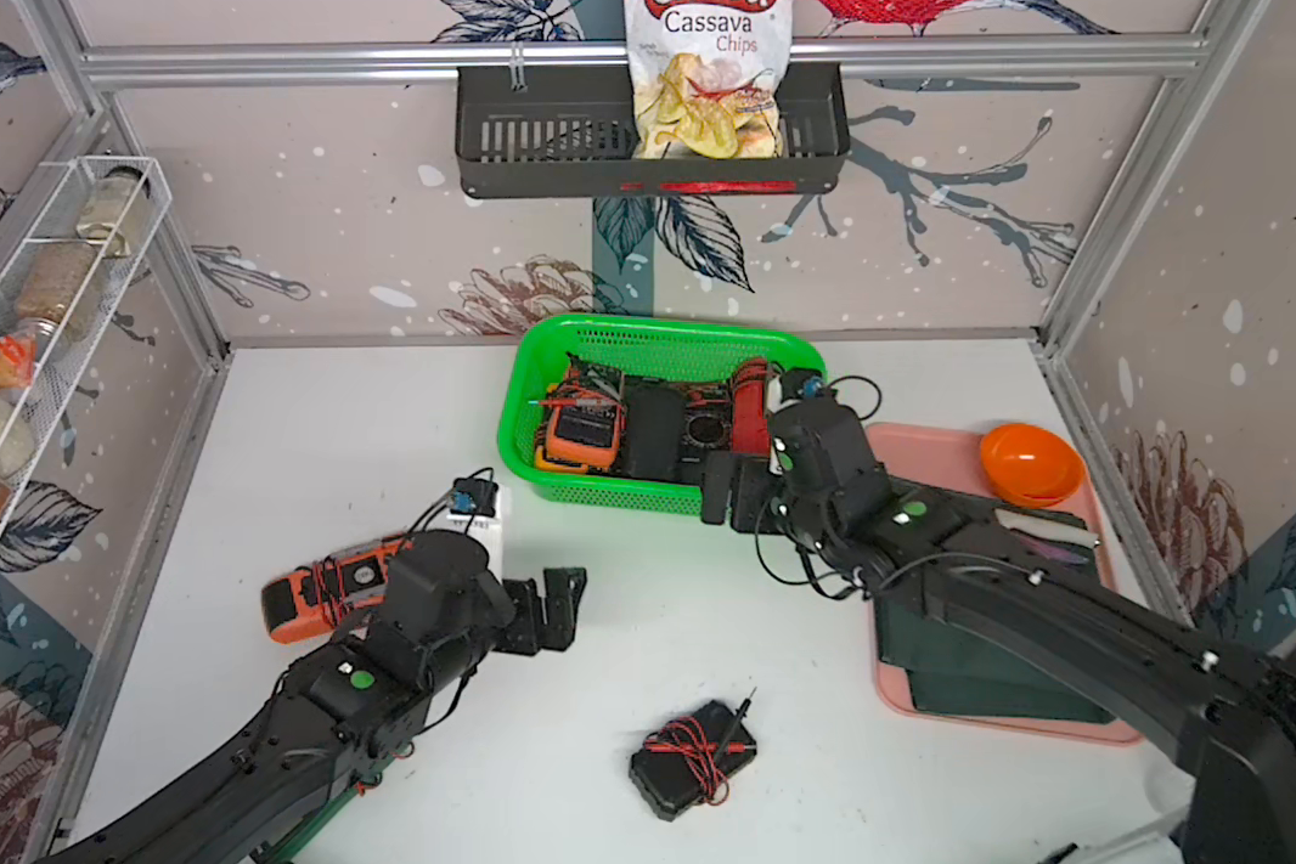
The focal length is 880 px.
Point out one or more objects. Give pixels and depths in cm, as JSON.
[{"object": "knife on board", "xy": [1063, 526], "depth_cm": 101.7}, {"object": "white wire spice rack", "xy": [34, 317], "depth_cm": 76.8}, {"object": "orange bowl", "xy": [1024, 463], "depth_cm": 105.4}]
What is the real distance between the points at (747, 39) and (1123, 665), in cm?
62.8
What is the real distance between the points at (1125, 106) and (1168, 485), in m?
0.45
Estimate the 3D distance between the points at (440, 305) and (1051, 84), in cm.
80.5
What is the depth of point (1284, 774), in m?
0.42
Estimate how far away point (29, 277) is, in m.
0.79
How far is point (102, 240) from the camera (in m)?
0.83
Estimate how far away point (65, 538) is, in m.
0.95
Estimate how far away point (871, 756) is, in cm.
86.7
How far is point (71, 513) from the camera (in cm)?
96.7
